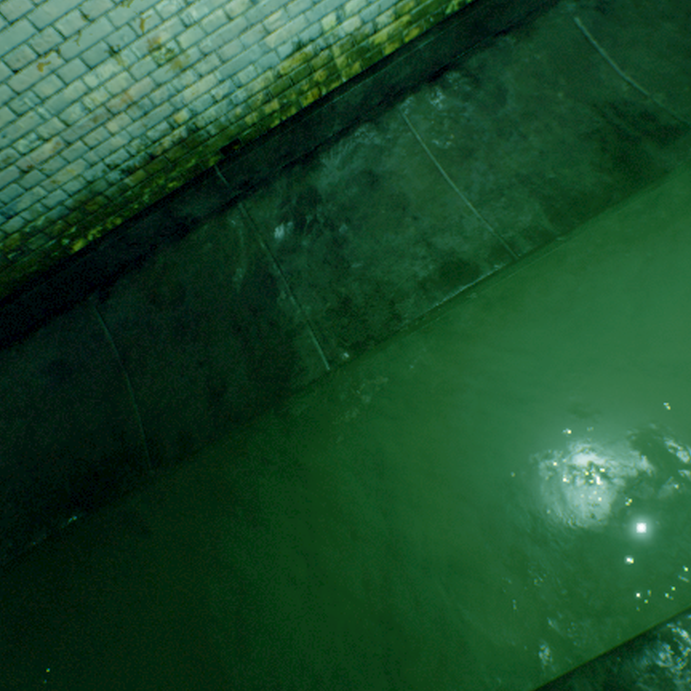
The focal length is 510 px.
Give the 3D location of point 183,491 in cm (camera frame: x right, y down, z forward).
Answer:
(-99, 86, 317)

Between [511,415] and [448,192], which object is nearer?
[511,415]

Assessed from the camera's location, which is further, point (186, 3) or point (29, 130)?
point (29, 130)

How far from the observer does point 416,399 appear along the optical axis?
9.67ft

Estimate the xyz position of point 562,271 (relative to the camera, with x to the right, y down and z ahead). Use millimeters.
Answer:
(1226, -444, 2980)

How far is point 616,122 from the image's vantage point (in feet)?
10.1

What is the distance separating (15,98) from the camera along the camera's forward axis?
245 cm

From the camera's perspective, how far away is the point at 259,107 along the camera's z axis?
10.1ft

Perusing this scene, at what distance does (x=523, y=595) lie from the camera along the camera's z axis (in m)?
2.45

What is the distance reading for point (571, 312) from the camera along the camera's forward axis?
2.87m

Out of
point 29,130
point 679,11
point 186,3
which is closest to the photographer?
point 186,3

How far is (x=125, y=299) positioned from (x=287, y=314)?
3.86 feet

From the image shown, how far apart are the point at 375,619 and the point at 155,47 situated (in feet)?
10.2

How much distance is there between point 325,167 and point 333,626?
8.61ft

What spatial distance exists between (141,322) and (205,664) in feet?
6.59

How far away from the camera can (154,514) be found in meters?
3.17

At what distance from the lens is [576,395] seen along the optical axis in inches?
106

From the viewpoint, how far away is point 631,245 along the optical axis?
2.92 metres

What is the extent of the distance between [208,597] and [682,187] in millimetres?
3461

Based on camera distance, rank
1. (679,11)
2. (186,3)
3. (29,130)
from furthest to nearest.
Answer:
(679,11), (29,130), (186,3)

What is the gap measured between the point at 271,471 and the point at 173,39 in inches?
97.7

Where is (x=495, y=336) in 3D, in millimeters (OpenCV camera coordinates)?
(828, -70, 2950)

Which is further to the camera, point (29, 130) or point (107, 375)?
point (107, 375)
